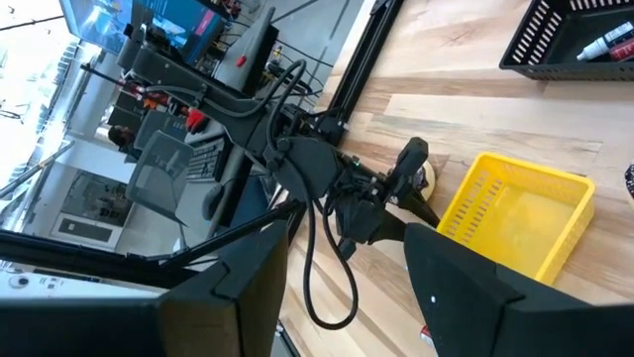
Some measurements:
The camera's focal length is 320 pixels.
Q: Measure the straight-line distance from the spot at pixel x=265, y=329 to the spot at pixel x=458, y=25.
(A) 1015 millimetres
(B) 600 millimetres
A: B
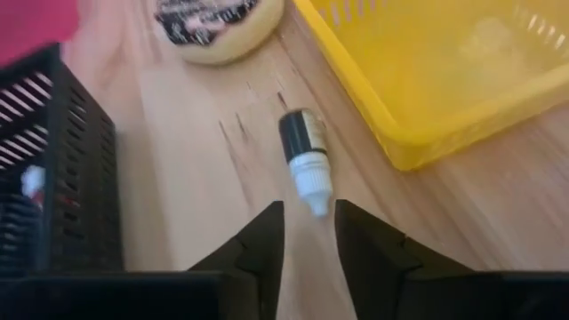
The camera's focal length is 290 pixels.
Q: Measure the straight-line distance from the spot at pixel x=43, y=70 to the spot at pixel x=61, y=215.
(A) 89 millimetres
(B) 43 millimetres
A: A
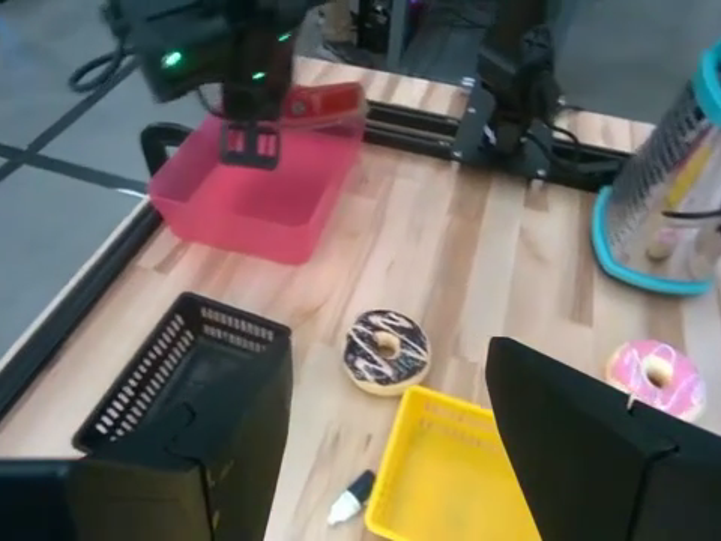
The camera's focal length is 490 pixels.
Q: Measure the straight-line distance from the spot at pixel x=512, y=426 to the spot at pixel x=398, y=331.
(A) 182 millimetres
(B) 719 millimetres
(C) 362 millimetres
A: C
